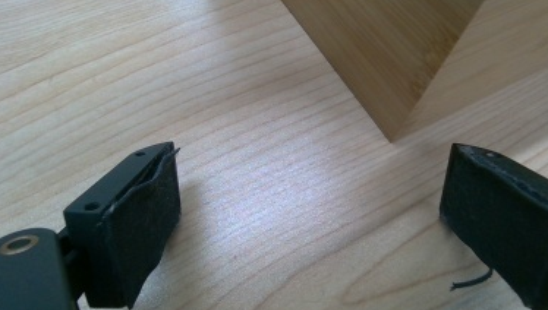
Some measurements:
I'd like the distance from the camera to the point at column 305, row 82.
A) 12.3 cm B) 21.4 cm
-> A
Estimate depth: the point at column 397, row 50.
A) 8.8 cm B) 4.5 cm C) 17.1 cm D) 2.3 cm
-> A
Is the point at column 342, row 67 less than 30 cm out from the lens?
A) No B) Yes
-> B
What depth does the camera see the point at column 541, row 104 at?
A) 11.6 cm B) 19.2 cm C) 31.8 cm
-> A
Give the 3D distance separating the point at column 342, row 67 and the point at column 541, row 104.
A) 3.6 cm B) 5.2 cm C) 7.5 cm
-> C
